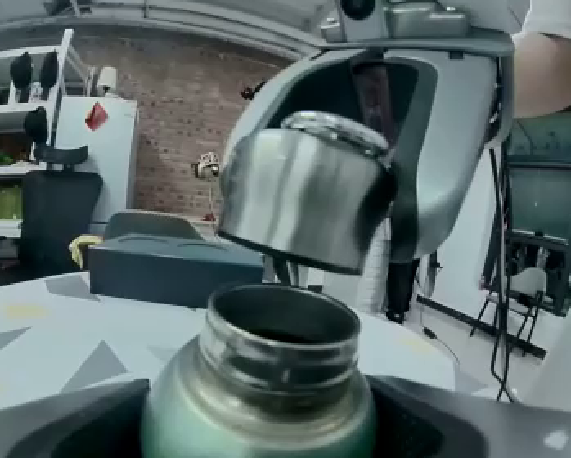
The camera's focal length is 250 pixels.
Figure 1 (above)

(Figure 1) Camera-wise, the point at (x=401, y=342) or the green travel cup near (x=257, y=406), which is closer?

green travel cup near (x=257, y=406)

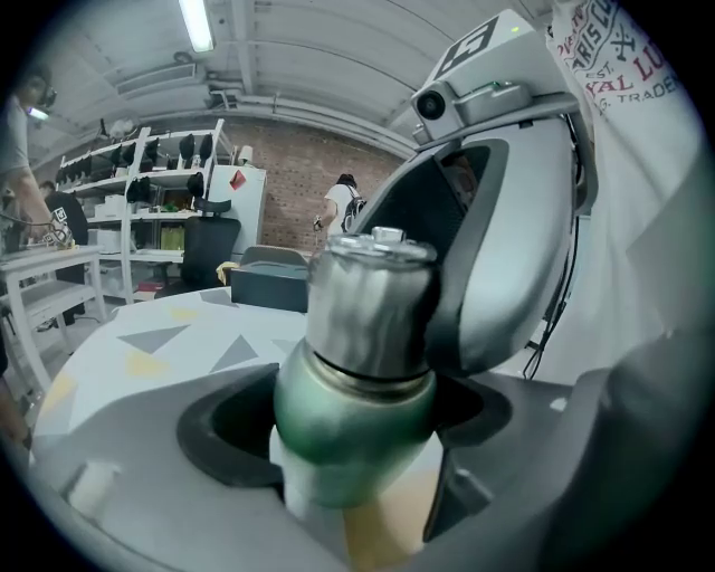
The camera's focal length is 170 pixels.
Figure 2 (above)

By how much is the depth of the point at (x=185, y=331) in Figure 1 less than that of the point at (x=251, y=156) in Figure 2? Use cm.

124

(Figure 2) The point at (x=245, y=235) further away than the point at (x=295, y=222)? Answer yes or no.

No.

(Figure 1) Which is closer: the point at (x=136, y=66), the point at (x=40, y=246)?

point at (x=40, y=246)

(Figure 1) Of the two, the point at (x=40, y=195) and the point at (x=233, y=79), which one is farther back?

point at (x=233, y=79)

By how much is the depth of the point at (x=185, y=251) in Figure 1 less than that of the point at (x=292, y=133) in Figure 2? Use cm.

148

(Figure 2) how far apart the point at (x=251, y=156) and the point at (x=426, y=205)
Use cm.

229

